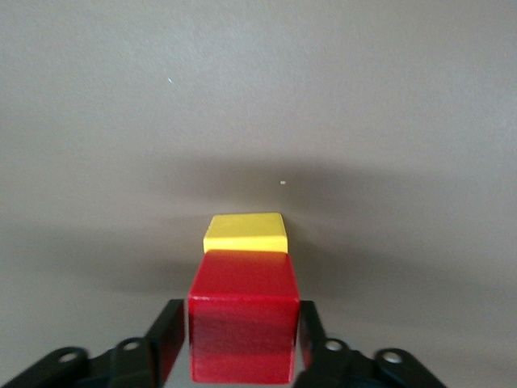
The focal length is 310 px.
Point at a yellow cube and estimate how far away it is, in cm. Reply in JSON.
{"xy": [246, 233], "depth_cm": 18.8}
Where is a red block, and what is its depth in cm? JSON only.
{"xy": [243, 326], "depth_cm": 13.5}
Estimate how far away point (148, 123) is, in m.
0.212
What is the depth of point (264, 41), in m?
0.201
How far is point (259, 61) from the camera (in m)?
0.204
